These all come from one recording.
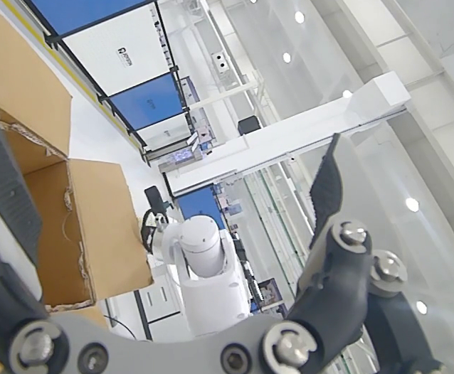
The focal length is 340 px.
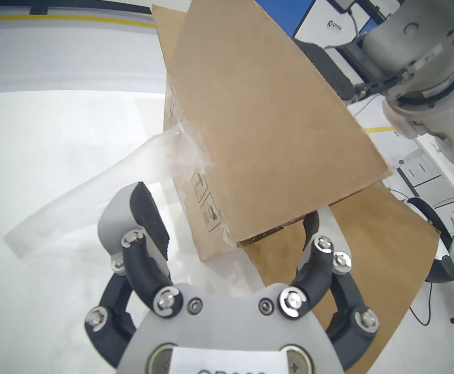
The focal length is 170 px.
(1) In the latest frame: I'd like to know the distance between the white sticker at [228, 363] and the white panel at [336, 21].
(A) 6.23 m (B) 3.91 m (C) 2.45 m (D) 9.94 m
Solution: B
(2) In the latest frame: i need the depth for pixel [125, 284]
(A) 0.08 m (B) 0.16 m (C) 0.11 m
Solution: A
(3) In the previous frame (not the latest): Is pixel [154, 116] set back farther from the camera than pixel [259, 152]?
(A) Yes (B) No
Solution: B
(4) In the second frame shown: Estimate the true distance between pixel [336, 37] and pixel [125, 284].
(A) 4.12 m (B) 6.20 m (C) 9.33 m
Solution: A
